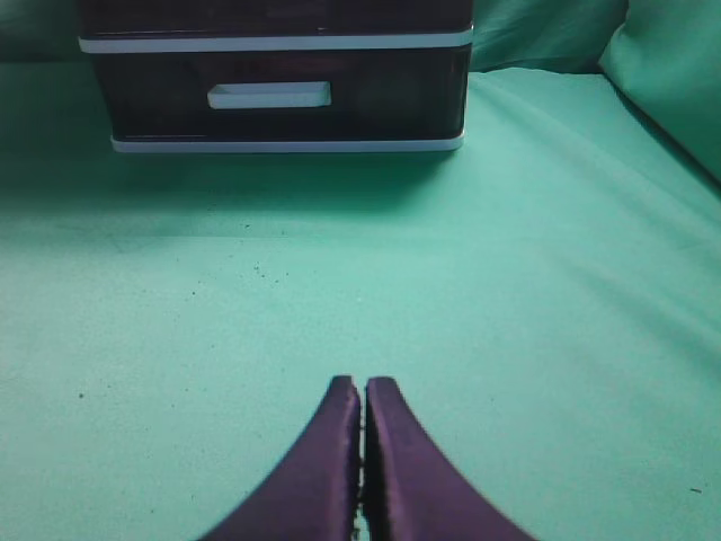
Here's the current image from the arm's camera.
1. depth of the surface at [372, 80]
Answer in inches. No need to be exact. Just the number.
18
2. Work out how far the surface at [135, 463] is from the camera's viewpoint. Answer in inches. No need to be exact. Just the number.
10
3. How far does the camera sit from the surface at [377, 319] (inches)? No need to be exact. Just the number.
13
4. Tell me how far into the scene the surface at [697, 283] sits, measured from the camera. Answer in inches. No need to be exact. Just the number.
13
5. Length of the straight line joining the surface at [377, 319] and the surface at [135, 463] (inches)? No need to be exact. Just the number.
6
